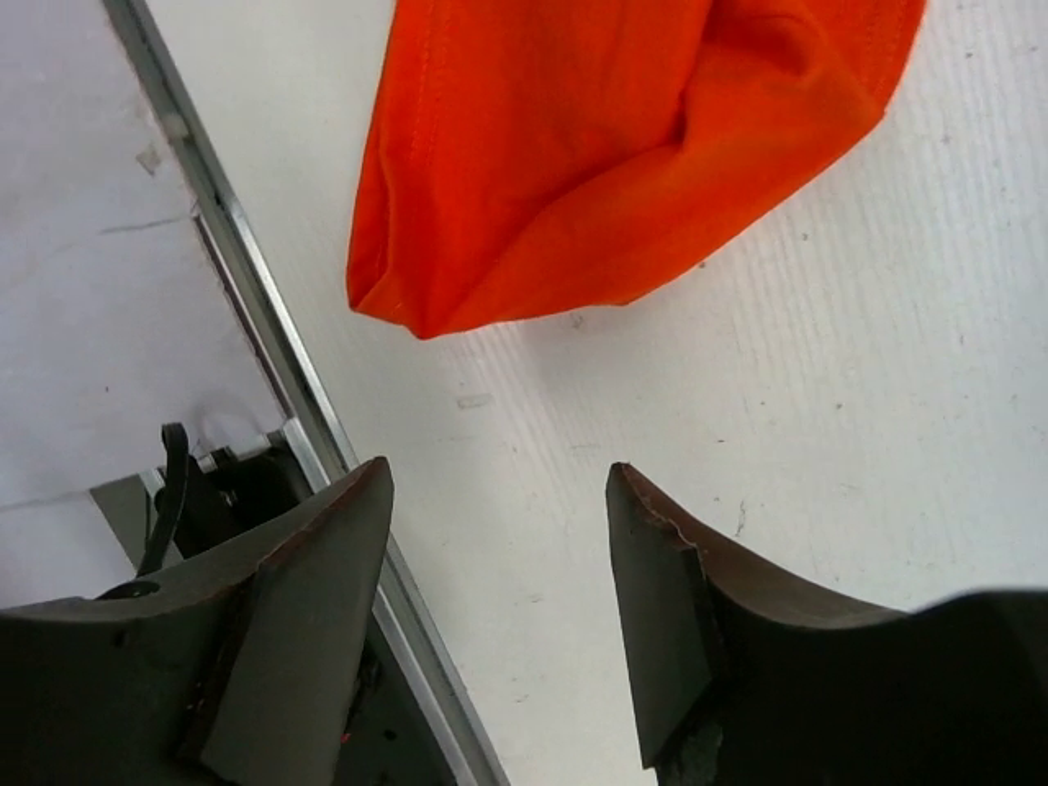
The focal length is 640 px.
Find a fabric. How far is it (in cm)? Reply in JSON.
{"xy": [565, 151], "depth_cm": 20.2}
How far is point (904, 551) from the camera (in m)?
0.25
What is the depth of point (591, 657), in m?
0.28
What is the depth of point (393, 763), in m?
0.32
